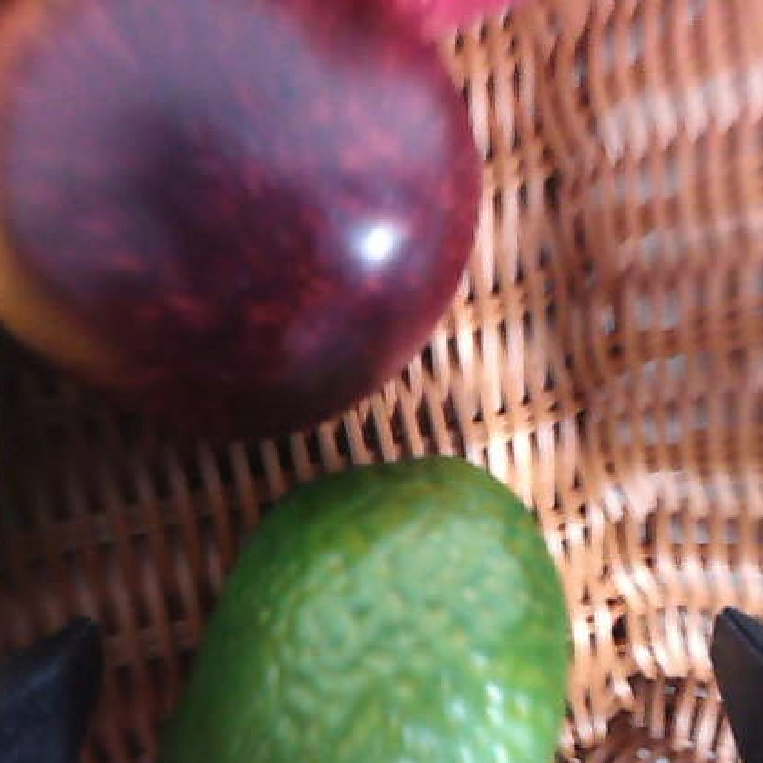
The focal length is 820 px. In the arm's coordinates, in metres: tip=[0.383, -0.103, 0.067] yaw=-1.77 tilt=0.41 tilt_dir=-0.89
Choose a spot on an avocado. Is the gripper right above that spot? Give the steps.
Avocado: at (366, 720)
Where the gripper would land: (417, 636)
Error right in the image ≈ -0.013 m
Error up in the image ≈ -0.004 m
Image right, in the arm's axes = (cos(yaw), sin(yaw)) = (cos(-1.77), sin(-1.77)) = (-0.198, -0.980)
Image up, in the arm's axes = (-sin(yaw), cos(yaw)) = (0.980, -0.198)
Move = error right × image right + error up × image up = -0.013 × (-0.198, -0.980) + (-0.004) × (0.980, -0.198) = (-0.001, 0.014) m
Target = tip + move = (0.383, -0.103) + (-0.001, 0.014) = (0.382, -0.089) m
Distance to move = √((-0.001)² + 0.014²) = 0.014 m
Lined up (within 0.02 m)? 0.014 < 0.02, so yes
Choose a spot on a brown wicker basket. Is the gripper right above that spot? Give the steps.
Brown wicker basket: at (698, 345)
Where the gripper would land: (417, 636)
Error right in the image ≈ 0.051 m
Error up in the image ≈ 0.044 m
Image right, in the arm's axes = (cos(yaw), sin(yaw)) = (cos(-1.77), sin(-1.77)) = (-0.198, -0.980)
Image up, in the arm's axes = (-sin(yaw), cos(yaw)) = (0.980, -0.198)
Move = error right × image right + error up × image up = 0.051 × (-0.198, -0.980) + 0.044 × (0.980, -0.198) = (0.033, -0.059) m
Target = tip + move = (0.383, -0.103) + (0.033, -0.059) = (0.416, -0.162) m
Distance to move = √(0.033² + (-0.059)²) = 0.068 m
Lined up (within 0.02 m)? 0.068 ≥ 0.02, so no
